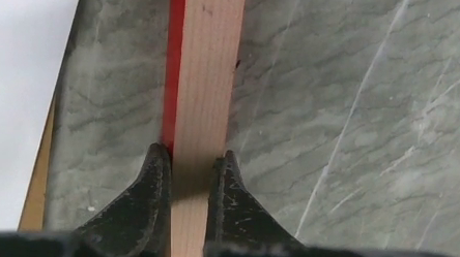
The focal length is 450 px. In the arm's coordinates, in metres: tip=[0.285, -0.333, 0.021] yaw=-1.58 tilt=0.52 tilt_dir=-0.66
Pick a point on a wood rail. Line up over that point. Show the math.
Wood rail: pixel (217, 8)
Spot straight below the gripper: (194, 144)
Gap right in the picture ≈ 0.003 m
Gap up in the picture ≈ 0.053 m
Picture right, in the arm's axes = (cos(yaw), sin(yaw)) = (cos(-1.58), sin(-1.58)) = (-0.009, -1.000)
Picture up, in the arm's axes = (-sin(yaw), cos(yaw)) = (1.000, -0.009)
Move = gap right × picture right + gap up × picture up = 0.003 × (-0.009, -1.000) + 0.053 × (1.000, -0.009) = (0.053, -0.003) m
Target = tip + move = (0.285, -0.333) + (0.053, -0.003) = (0.338, -0.336) m
Distance to move = √(0.053² + (-0.003)²) = 0.053 m
Lined up before moving (within 0.02 m)? 0.053 ≥ 0.02, so no
